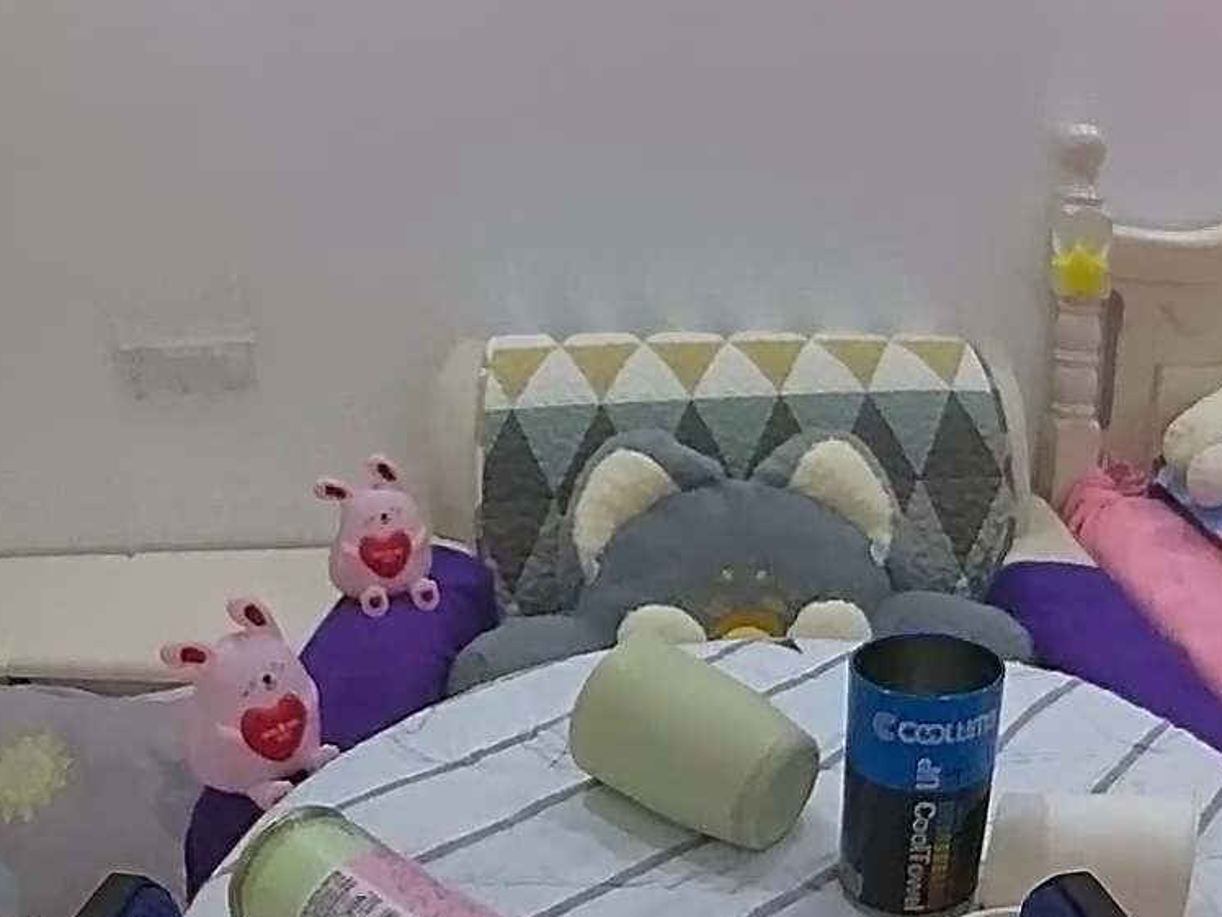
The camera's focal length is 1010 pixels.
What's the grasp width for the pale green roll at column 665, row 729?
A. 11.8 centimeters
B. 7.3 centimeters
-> B
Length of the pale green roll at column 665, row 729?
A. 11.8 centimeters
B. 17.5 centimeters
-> A
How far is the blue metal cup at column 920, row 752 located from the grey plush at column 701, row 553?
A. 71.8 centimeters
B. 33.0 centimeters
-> A
